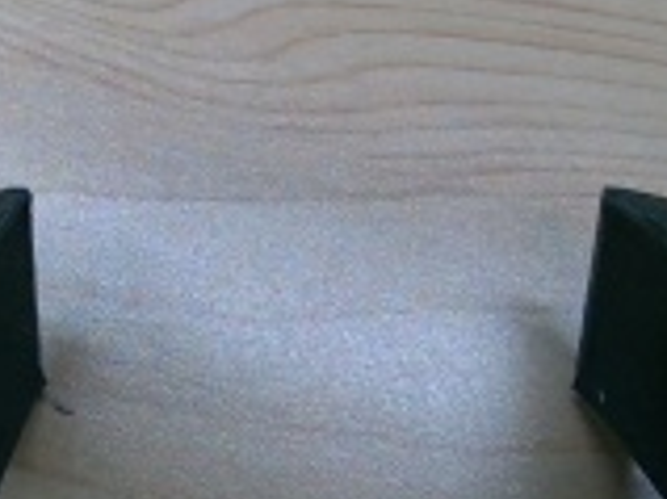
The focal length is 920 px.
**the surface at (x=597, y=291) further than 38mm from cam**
yes

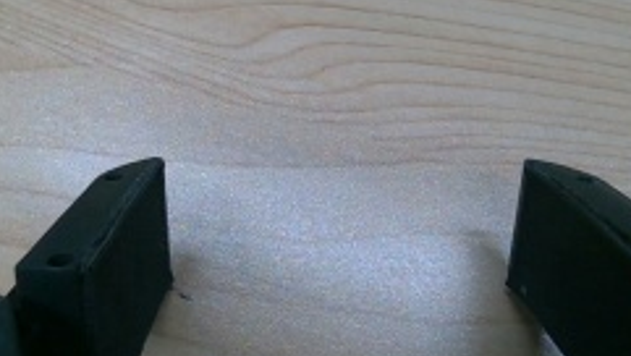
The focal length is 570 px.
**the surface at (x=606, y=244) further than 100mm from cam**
no

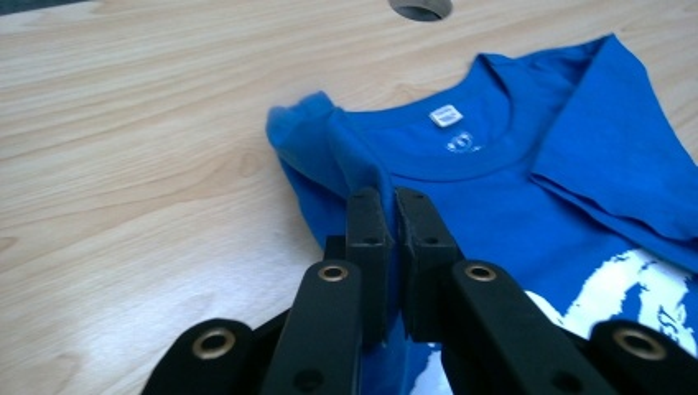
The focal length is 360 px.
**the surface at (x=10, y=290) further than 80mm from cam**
yes

